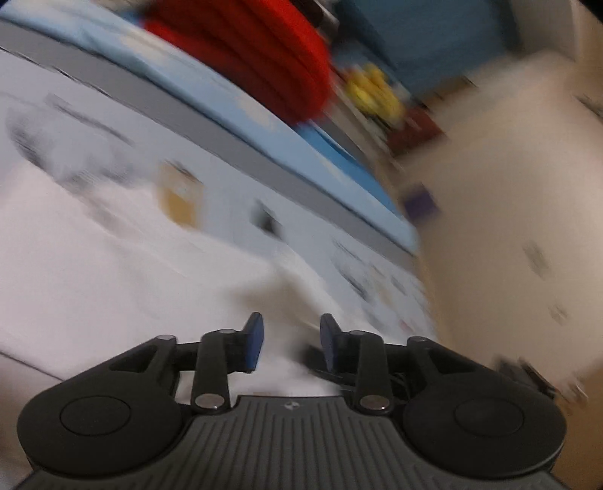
how far the spot at pixel (326, 154) from the spot at pixel (420, 224)
I need it in centimeters. Leave out the unit.
106.6
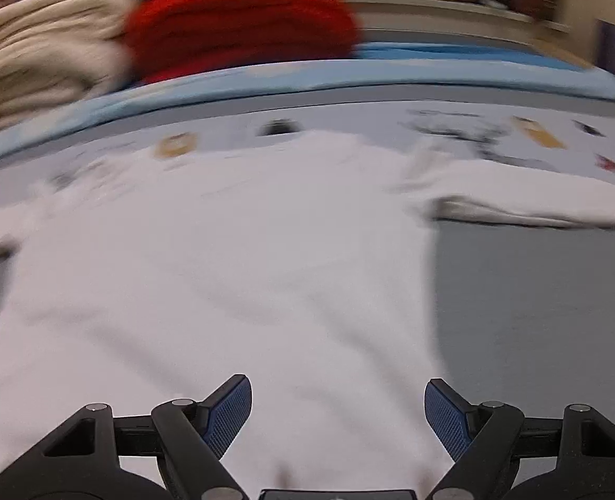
how far the spot at pixel (126, 278) from the spot at pixel (513, 100)
I need it in centimeters. Leave out the unit.
79.2
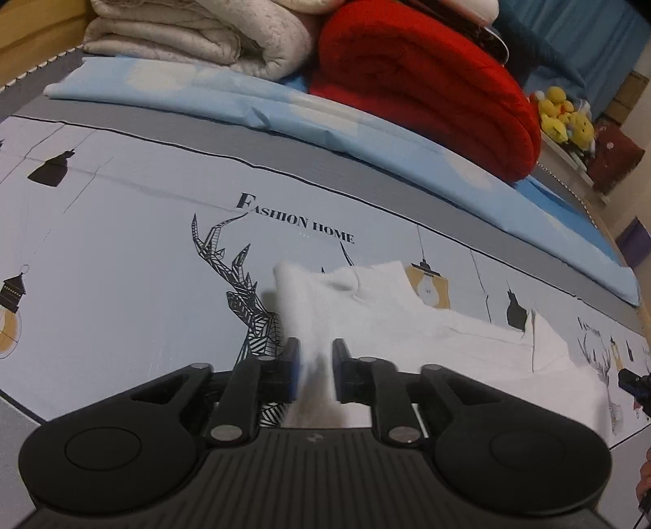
how far the spot at pixel (499, 104) from the spot at pixel (221, 269)
I need it in centimeters. Leave out the unit.
60.9
